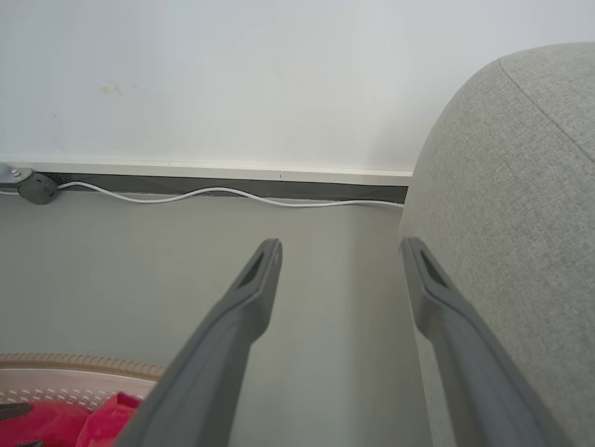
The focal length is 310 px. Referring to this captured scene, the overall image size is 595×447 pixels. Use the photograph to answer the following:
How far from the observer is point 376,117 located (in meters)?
0.418

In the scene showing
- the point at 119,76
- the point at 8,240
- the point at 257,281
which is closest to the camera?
the point at 257,281

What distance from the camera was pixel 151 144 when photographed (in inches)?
19.77

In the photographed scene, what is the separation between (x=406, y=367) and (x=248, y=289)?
0.999 feet

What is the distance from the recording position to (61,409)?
0.844 ft

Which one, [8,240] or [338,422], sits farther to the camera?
[8,240]

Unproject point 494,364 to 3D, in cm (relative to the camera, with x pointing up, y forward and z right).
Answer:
(-3.0, 6.1, 4.2)

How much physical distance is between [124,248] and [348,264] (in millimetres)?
331

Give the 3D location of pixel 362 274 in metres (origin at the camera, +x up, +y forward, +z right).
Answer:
(-0.069, 0.412, 0.090)

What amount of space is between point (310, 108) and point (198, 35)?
0.159 meters

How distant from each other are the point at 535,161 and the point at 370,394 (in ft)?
0.903

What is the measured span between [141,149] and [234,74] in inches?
8.31

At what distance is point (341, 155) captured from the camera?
1.548 feet

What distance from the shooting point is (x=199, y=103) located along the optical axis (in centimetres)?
44.0

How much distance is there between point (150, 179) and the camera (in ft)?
1.787

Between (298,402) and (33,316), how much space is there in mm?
355

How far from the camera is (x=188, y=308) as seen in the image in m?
0.403

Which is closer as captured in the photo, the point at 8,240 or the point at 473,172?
the point at 473,172

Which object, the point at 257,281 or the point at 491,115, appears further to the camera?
the point at 491,115

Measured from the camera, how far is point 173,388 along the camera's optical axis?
0.209ft

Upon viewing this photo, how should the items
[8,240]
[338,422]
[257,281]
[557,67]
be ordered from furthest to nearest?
[8,240]
[338,422]
[557,67]
[257,281]

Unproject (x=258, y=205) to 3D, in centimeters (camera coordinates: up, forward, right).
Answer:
(3.0, 51.9, -6.3)

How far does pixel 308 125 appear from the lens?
442 millimetres
